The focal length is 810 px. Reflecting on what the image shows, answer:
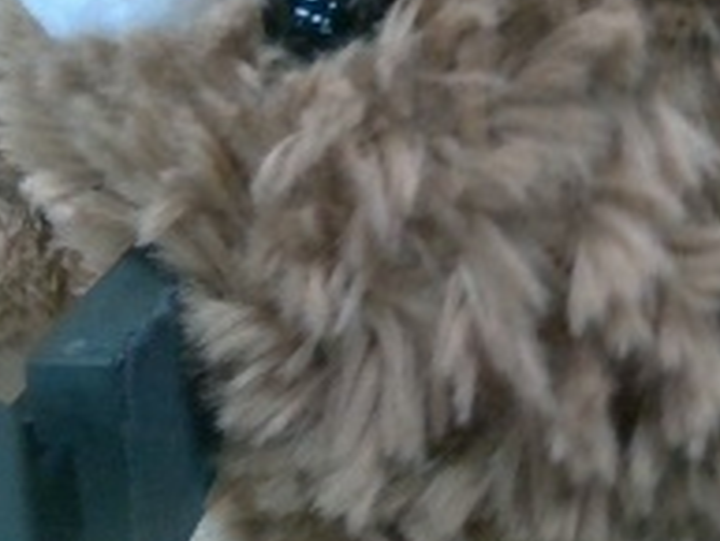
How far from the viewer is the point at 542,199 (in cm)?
6.0

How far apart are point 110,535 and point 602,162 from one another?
1.88 inches

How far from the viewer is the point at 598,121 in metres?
0.058

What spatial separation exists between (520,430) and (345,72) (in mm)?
31

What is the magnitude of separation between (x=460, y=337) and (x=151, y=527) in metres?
0.029

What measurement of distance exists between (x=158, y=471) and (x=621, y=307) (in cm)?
3.9

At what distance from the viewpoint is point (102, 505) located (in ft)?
0.219

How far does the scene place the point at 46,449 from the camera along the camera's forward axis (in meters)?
0.066

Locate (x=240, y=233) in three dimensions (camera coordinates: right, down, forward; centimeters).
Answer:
(-1.0, -0.3, 7.0)

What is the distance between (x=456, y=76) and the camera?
0.192 ft

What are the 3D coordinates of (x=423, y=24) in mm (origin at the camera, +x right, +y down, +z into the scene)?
(5, -18, 59)

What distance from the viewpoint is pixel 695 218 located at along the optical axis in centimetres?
5.9

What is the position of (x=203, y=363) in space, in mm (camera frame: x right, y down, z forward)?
(-13, 8, 73)

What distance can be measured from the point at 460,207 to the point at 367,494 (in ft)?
0.085

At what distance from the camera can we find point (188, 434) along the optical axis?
0.242 ft

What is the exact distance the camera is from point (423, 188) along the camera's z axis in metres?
0.061

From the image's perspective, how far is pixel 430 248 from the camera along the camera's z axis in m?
0.062

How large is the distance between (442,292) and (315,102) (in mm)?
18

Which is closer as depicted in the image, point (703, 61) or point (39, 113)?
point (703, 61)
